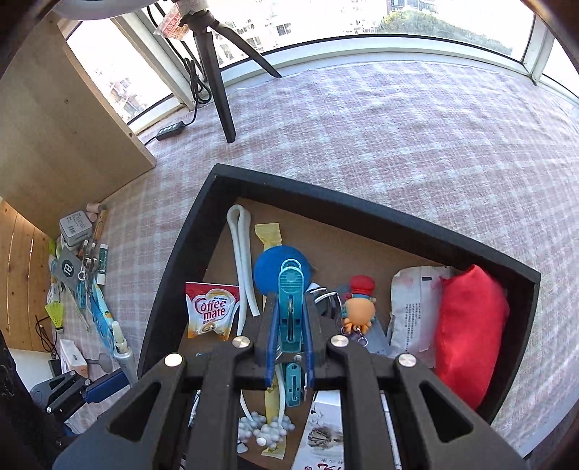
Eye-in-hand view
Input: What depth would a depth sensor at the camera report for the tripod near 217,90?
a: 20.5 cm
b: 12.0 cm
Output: a
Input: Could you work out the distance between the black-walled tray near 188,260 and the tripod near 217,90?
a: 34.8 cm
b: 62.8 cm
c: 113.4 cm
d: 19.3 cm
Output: d
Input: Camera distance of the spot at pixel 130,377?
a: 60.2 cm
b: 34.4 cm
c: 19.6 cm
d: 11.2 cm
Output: c
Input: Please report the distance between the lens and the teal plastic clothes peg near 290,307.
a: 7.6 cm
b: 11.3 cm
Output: b
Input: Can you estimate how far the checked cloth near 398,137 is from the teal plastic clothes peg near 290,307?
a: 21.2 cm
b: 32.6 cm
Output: a
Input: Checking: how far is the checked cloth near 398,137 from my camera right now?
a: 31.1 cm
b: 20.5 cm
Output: b
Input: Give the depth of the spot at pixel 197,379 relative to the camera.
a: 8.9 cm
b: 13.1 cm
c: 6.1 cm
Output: c
